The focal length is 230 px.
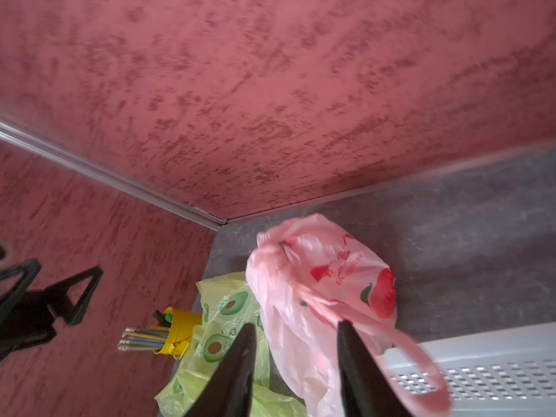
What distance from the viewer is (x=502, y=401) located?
205 mm

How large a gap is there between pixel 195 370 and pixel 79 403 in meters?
0.35

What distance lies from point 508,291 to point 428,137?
0.632 feet

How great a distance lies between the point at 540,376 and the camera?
0.17 meters

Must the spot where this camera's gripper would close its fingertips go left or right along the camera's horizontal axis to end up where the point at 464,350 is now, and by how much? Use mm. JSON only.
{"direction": "right", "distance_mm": 137}

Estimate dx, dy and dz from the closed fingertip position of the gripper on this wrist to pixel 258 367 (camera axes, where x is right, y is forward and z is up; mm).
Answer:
(-41, 332, -216)

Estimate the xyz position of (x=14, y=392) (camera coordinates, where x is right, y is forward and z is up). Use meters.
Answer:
(-0.570, 0.555, -0.374)

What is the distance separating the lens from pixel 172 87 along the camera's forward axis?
1.118 feet

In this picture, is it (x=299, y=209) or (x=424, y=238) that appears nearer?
(x=424, y=238)

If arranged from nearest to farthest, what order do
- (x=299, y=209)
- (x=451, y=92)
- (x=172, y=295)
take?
(x=451, y=92) < (x=299, y=209) < (x=172, y=295)

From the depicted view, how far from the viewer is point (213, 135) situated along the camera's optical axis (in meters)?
0.42

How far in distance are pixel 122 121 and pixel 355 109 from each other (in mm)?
418

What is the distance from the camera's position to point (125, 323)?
0.69 metres

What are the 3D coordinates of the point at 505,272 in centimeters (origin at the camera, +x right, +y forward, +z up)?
(25.3, 24.4, -6.7)

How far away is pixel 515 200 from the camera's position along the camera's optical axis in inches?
10.29

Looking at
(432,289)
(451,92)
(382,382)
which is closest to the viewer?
(382,382)

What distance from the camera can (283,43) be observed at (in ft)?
0.81

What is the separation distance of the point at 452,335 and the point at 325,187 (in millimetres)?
309

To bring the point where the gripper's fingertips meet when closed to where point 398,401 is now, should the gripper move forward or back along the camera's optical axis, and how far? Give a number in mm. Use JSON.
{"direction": "back", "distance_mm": 34}

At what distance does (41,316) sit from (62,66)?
13.02 inches

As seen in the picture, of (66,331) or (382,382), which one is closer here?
(382,382)

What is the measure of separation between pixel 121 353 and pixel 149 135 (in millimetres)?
575

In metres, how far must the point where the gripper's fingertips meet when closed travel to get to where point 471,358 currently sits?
0.17

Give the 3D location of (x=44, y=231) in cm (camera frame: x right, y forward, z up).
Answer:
(-57.4, 61.8, -5.4)

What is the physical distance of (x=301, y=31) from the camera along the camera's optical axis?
9.06 inches

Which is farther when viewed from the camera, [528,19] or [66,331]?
[66,331]

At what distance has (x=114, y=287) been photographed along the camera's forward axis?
68.9 centimetres
